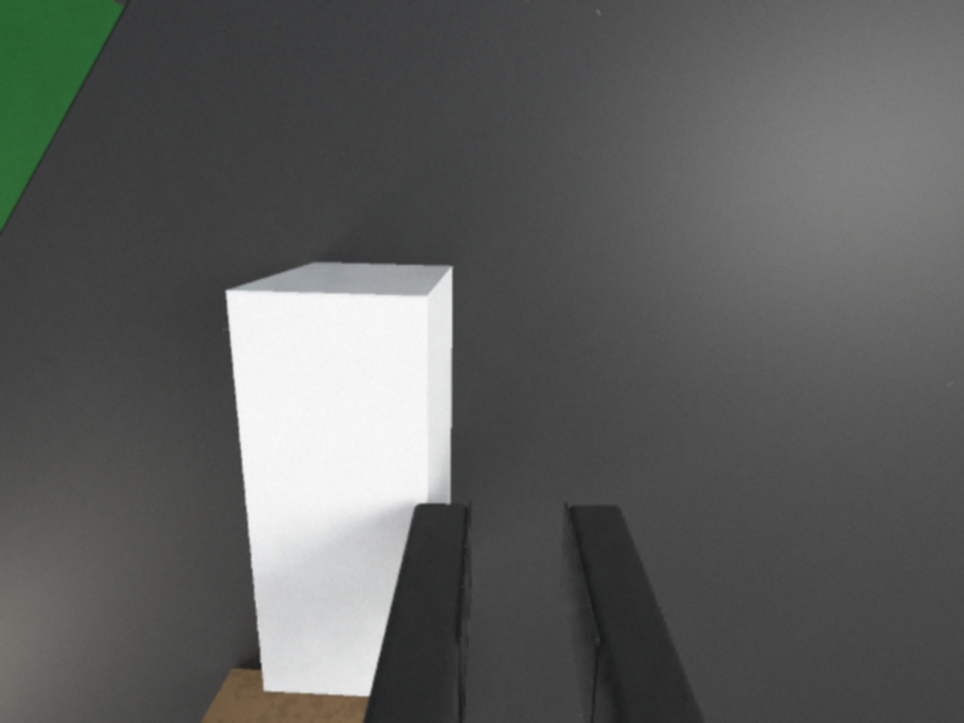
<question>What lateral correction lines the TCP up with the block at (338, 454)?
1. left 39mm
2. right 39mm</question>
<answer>1</answer>
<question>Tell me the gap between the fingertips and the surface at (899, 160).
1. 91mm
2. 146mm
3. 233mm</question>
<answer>2</answer>
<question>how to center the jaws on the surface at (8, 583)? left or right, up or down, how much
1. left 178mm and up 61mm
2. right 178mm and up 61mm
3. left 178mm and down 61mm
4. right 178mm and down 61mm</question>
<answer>3</answer>
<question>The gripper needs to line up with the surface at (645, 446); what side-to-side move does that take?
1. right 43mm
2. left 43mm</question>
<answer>1</answer>
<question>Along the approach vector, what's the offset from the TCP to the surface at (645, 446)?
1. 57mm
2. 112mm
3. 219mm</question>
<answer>1</answer>
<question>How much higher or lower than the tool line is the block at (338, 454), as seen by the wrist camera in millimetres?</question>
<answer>up 20mm</answer>
